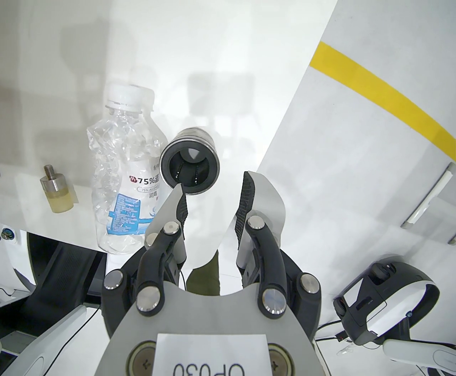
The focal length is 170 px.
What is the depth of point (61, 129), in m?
0.19
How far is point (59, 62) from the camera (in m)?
0.16
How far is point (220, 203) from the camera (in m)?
0.24
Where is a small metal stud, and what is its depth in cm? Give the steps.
Location: (58, 194)
Endpoints: (47, 165), (65, 211)
Size in the image = √((65 − 47)² + (211 − 165)²) = 49 px
Physical size ≈ 6.1 cm
Distance = focal length × physical size / size in the image = 170 × 6.1 / 49 = 21.2 cm
